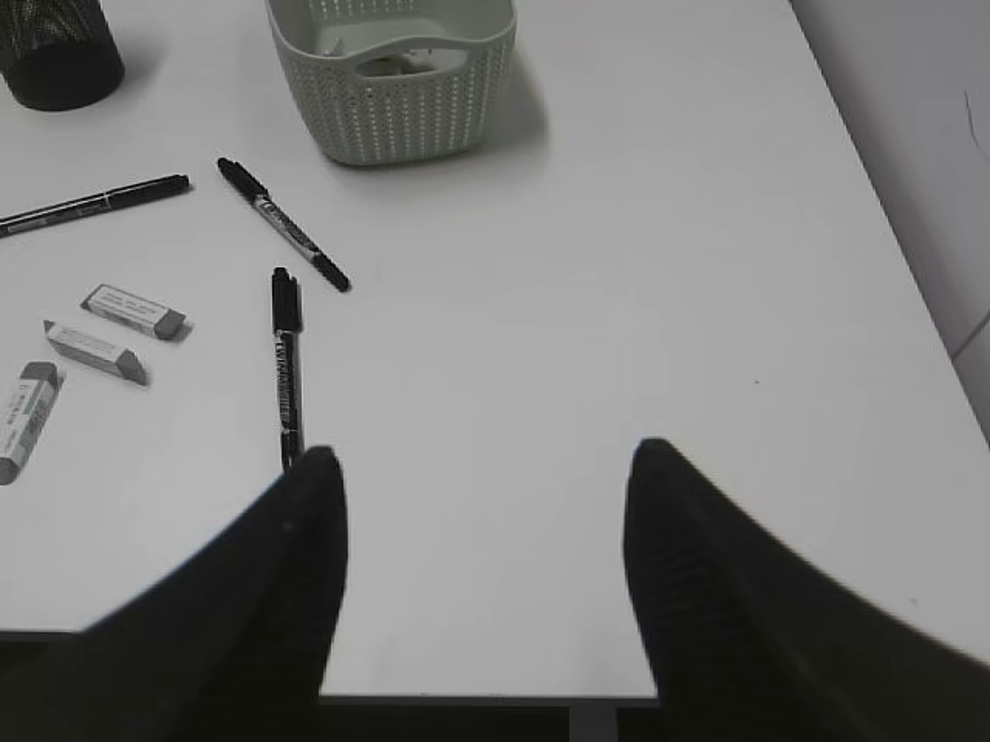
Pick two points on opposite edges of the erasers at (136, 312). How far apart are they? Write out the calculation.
Physical size ≈ 5.8 cm
Edges: (88, 294), (186, 332)
Size in the image = √((186 - 88)² + (332 - 294)²) = 105 px
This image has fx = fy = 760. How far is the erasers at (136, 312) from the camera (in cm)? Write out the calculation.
Depth = focal length · physical size / size in the image = 760 · 5.8 / 105 = 42.0 cm
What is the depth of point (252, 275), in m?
0.45
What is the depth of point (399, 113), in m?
0.47
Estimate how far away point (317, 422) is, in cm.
39.5
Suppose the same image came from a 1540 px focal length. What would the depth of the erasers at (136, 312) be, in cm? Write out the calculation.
Depth = focal length · physical size / size in the image = 1540 · 5.8 / 105 = 85.1 cm
